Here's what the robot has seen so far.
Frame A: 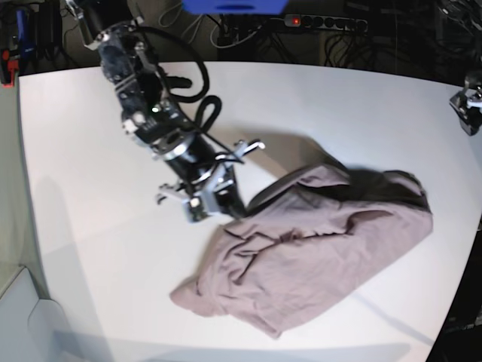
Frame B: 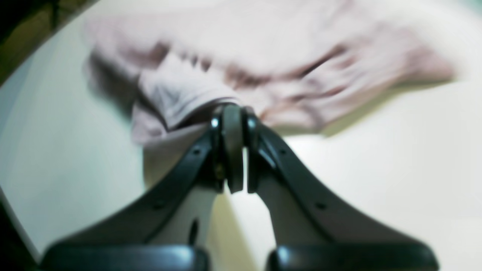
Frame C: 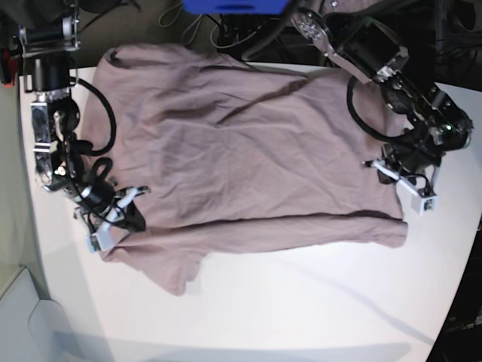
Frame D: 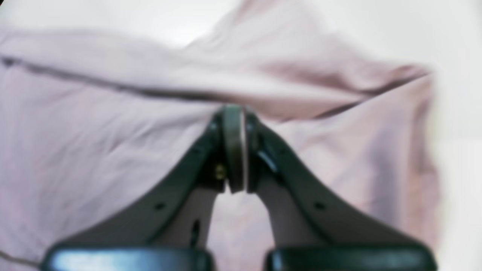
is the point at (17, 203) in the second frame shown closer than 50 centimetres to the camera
yep
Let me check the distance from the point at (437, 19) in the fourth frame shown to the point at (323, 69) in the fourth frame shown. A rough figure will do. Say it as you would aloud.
twelve centimetres
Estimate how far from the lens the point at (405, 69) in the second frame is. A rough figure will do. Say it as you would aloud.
twenty-six centimetres
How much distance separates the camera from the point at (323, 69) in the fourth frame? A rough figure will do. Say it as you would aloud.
twenty centimetres
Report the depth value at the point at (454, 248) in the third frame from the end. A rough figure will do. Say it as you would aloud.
twenty centimetres
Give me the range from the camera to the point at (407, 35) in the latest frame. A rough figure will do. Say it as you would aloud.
twenty centimetres
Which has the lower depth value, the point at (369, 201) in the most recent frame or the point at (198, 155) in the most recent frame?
the point at (198, 155) in the most recent frame
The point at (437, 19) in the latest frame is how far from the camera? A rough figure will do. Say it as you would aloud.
twenty centimetres
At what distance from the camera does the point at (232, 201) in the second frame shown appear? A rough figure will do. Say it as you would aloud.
twenty-three centimetres
